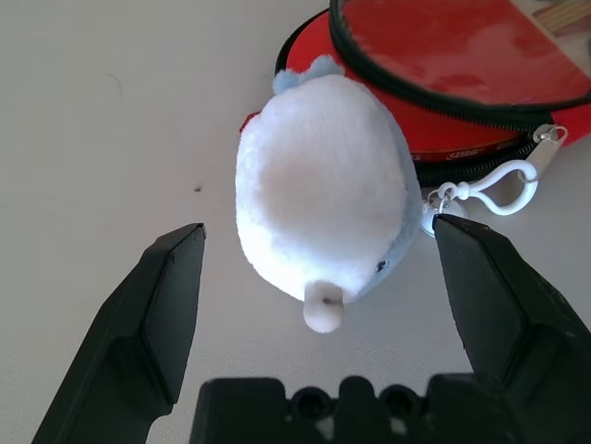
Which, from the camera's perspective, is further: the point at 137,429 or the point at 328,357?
the point at 328,357

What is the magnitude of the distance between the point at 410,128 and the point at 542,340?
14.3cm

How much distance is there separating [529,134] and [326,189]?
0.117 m

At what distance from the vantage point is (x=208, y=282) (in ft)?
0.603

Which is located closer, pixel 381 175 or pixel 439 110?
pixel 381 175

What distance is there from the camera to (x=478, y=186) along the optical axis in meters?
0.185

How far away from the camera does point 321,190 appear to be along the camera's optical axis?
0.451 ft

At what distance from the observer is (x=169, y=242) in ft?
0.343

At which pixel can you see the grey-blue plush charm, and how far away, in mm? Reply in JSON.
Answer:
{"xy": [326, 211], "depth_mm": 136}

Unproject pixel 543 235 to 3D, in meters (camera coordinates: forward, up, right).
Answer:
(0.185, -0.006, 0.114)

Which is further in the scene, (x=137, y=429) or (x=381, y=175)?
(x=381, y=175)

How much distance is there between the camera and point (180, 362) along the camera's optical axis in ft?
0.313

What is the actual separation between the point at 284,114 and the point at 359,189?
1.65 inches

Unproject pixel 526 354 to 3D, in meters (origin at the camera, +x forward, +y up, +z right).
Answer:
(0.076, -0.025, 0.043)

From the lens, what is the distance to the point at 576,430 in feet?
0.216

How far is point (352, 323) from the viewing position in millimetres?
168

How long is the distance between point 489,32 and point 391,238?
174 millimetres

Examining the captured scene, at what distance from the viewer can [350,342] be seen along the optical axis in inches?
6.45
